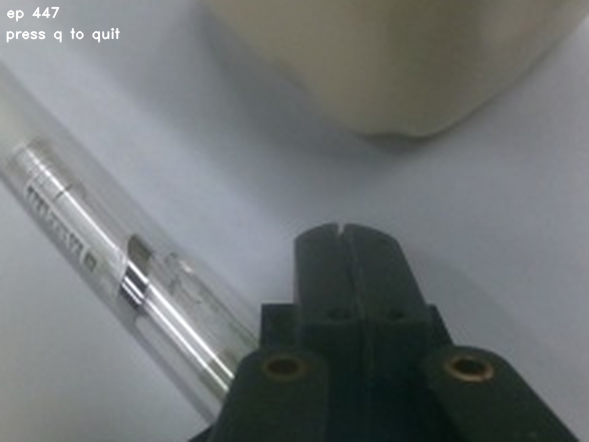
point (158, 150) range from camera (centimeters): 12.8
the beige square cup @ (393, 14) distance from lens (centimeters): 9.0
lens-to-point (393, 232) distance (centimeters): 12.1
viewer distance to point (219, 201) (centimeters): 12.3
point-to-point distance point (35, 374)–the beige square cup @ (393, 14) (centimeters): 8.8
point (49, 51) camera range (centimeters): 14.0
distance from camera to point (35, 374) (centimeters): 10.5
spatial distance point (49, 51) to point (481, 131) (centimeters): 10.4
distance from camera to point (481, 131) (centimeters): 13.3
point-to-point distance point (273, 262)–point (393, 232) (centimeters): 2.6
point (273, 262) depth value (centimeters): 11.7
